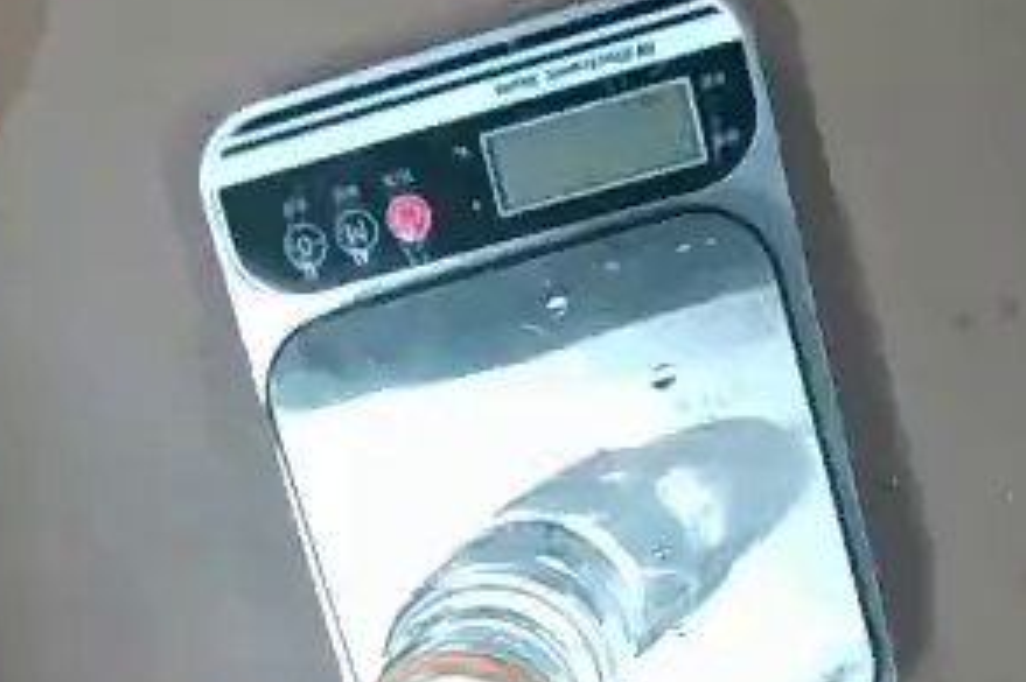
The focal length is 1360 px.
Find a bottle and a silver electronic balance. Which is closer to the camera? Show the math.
Bottle: pixel (513, 652), depth ≈ 25.8 cm
Silver electronic balance: pixel (513, 250), depth ≈ 34.8 cm
Compare the depths: 25.8 < 34.8
Closer to the camera: bottle
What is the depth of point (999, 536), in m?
0.366
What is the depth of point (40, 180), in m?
0.383
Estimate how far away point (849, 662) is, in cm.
34.6
